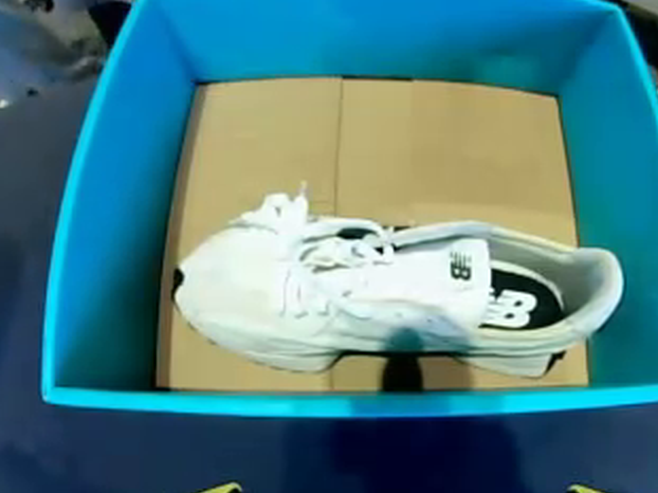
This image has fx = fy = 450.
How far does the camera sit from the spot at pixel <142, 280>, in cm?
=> 32.5 cm
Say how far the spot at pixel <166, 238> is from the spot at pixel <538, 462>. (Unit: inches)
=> 14.2 in
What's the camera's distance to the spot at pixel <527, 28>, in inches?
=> 12.4 in
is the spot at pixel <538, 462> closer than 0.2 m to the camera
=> no
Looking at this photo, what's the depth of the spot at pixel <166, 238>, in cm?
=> 36.6 cm
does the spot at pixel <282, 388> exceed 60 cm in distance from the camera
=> no
